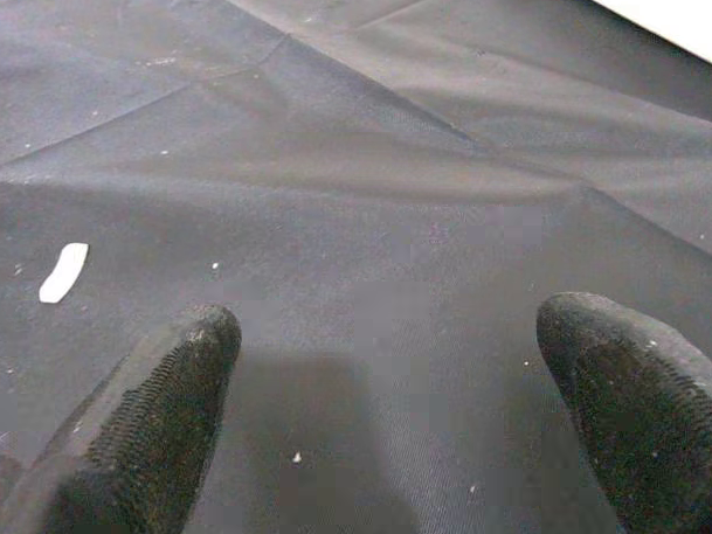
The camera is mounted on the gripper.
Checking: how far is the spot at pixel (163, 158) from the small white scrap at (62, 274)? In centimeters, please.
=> 5.5 cm.
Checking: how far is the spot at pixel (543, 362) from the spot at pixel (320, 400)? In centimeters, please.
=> 5.8 cm.
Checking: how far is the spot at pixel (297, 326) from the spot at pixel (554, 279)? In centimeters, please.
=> 7.6 cm.
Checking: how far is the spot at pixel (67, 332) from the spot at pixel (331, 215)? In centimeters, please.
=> 8.5 cm.
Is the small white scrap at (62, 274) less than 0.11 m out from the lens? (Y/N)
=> N.
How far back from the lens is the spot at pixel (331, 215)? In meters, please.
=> 0.153 m.
